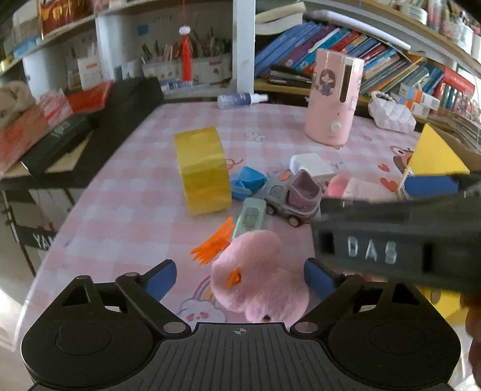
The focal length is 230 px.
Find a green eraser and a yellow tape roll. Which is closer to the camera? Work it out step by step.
Green eraser: at (251, 218), depth ≈ 22.0 cm
Yellow tape roll: at (203, 171), depth ≈ 19.7 cm
Comparison: 19.7 < 22.0
Answer: yellow tape roll
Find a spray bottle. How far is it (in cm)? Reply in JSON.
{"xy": [240, 99], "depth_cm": 46.5}
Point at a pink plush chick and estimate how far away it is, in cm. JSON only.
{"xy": [258, 277], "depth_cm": 14.6}
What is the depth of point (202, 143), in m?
0.202
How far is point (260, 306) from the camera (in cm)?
13.9
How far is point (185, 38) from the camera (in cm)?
39.7
